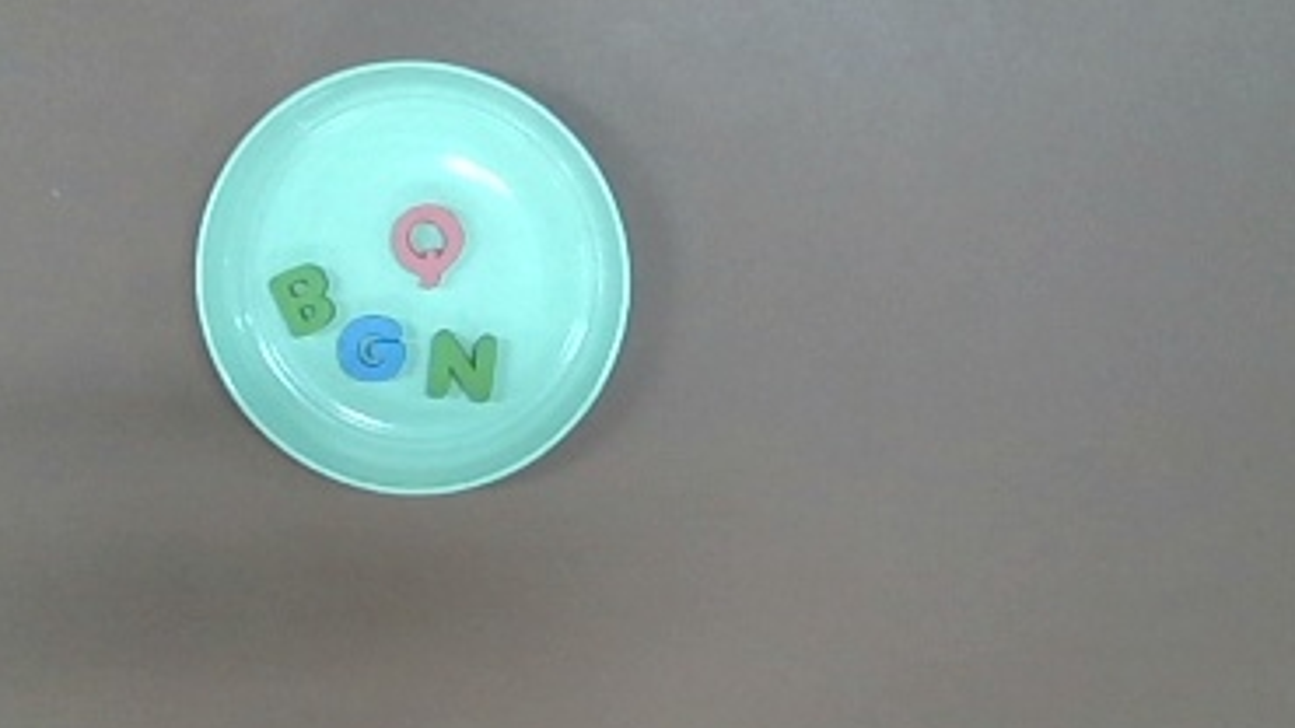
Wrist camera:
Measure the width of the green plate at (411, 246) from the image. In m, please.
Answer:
0.197 m
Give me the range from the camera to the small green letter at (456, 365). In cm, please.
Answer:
It's 64.4 cm away.
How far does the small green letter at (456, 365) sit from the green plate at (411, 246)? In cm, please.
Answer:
6.0 cm
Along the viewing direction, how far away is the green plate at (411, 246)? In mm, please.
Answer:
Looks like 636 mm.
